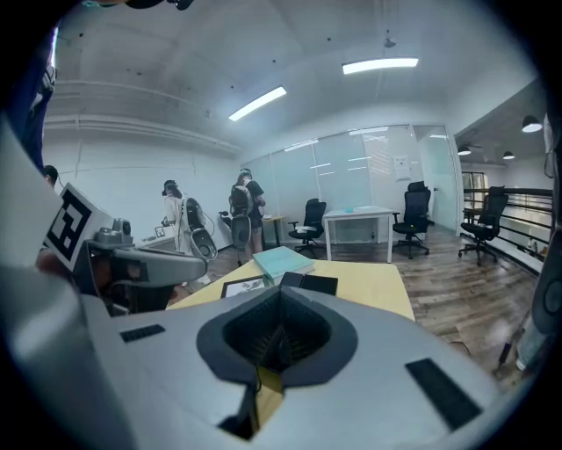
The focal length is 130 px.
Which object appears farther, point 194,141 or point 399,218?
point 194,141

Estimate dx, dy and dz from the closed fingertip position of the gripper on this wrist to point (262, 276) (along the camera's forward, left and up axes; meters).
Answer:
(0.344, 0.060, -0.141)

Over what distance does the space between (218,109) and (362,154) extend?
304.5 centimetres

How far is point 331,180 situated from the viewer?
2576mm

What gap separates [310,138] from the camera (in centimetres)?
263.4

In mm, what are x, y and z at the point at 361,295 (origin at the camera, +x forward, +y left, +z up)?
(298, -216, -198)

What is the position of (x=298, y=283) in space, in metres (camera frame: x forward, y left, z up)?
(0.262, -0.036, -0.129)

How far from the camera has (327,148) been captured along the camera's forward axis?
8.234 feet

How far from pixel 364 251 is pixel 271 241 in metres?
2.092

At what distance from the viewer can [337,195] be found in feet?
8.404

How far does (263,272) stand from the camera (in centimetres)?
48.2

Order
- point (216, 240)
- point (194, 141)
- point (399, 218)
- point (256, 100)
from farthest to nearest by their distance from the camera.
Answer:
point (216, 240)
point (194, 141)
point (399, 218)
point (256, 100)

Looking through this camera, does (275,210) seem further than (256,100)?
Yes

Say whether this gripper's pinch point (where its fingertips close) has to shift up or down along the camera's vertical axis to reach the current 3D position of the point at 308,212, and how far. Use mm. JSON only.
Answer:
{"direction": "up", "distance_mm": 246}

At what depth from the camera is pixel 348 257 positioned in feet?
6.447

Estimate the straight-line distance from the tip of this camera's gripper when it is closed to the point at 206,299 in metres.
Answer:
0.386

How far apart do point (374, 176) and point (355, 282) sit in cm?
262.2

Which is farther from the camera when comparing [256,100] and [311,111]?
[311,111]

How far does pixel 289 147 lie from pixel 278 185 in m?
0.964

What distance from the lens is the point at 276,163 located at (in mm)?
3124

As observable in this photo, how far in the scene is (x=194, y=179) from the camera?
268.9 centimetres

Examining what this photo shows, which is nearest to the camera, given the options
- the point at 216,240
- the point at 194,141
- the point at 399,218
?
the point at 399,218

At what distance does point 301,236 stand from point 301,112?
9.017ft

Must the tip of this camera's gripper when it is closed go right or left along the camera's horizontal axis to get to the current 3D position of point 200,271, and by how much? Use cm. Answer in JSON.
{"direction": "left", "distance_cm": 8.4}

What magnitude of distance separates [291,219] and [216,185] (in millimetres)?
2113

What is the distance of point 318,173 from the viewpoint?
2687mm

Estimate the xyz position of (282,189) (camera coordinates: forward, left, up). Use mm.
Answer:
(3132, -32, 786)
